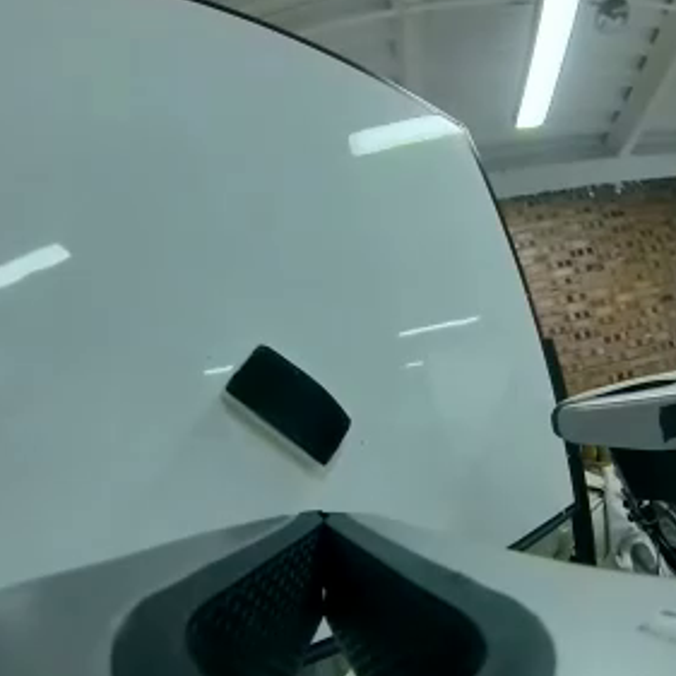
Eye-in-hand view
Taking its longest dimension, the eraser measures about 4.9 in.
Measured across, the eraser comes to 2.6 in.
